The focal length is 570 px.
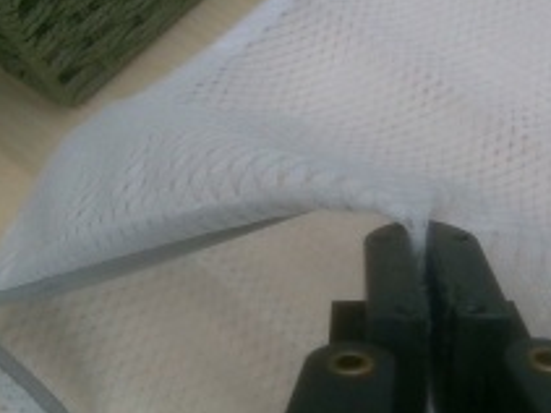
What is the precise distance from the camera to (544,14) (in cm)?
29.0

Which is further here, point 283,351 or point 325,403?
point 283,351

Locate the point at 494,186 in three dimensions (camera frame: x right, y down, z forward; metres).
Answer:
(0.101, -0.009, 0.249)

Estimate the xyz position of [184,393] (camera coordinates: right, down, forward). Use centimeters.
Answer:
(-3.5, 7.4, 22.9)

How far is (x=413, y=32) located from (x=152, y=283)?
0.181m

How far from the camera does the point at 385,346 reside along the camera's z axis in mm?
77

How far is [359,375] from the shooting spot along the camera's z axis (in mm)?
68

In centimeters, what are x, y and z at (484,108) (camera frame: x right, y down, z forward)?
(10.3, -4.8, 26.9)

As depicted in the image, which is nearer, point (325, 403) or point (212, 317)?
point (325, 403)

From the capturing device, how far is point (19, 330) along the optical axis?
249 mm

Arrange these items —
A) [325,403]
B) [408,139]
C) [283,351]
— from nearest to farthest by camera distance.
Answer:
[325,403]
[283,351]
[408,139]

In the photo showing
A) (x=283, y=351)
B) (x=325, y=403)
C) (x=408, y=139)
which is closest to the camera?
(x=325, y=403)

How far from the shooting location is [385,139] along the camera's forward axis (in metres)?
0.269

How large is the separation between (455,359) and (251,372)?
16.5 cm

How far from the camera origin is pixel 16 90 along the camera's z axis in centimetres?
30.9

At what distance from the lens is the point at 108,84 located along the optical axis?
0.998ft

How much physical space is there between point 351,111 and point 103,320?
14.6 cm

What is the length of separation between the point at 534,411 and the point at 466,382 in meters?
0.017

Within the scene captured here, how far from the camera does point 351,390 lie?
2.56 inches

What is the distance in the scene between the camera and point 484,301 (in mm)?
76

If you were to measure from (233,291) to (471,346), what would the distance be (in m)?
0.178

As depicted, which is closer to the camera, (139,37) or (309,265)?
(309,265)

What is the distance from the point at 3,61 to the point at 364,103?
17.9cm
